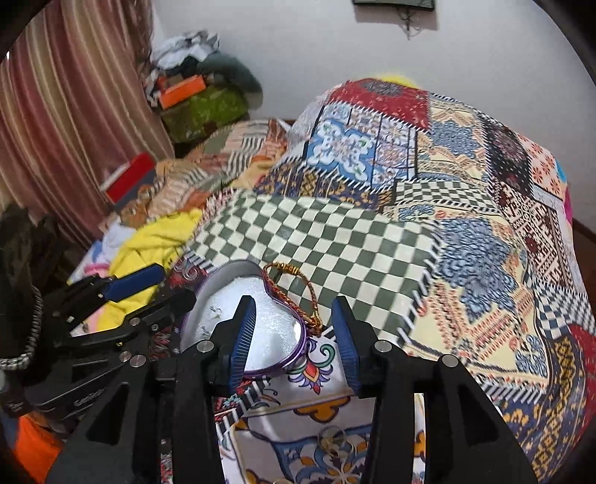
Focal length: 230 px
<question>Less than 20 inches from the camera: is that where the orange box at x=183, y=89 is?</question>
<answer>No.</answer>
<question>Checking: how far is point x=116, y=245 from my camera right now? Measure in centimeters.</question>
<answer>55.5 centimeters, roughly.</answer>
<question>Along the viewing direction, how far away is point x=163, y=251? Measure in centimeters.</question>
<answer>I'd estimate 35.3 centimeters.</answer>
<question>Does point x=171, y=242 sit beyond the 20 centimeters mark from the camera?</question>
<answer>Yes.</answer>
